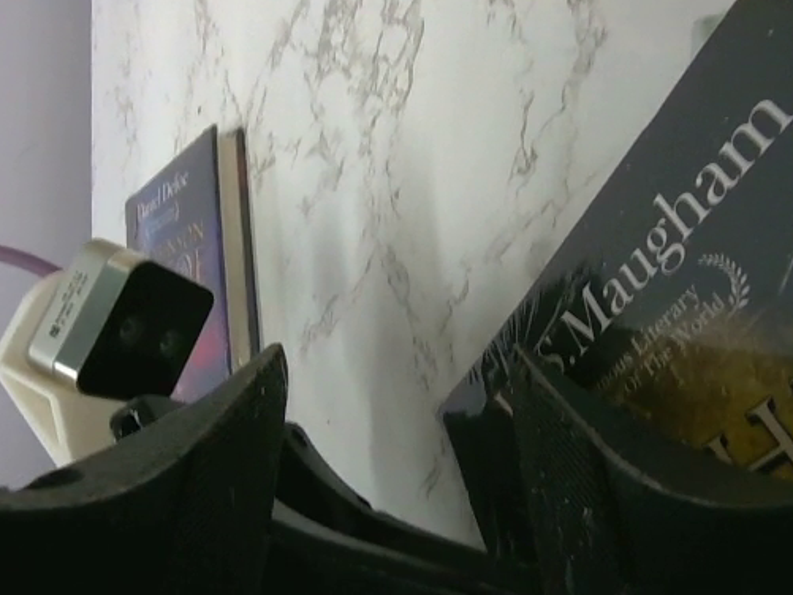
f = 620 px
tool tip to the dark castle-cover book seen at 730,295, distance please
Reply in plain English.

Straight-line range from the fingertips to the dark castle-cover book seen at 730,295: 73 mm.

